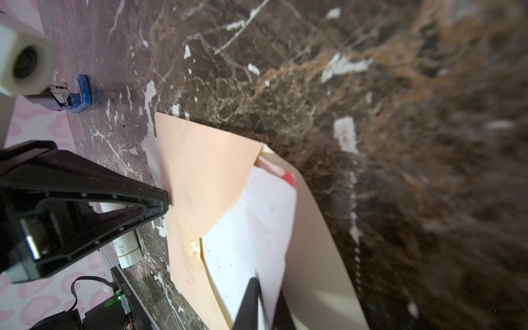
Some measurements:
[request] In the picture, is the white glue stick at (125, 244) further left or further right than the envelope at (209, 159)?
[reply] left
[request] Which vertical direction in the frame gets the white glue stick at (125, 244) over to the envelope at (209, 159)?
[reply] up
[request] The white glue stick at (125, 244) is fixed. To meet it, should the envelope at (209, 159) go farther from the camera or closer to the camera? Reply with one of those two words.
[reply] farther
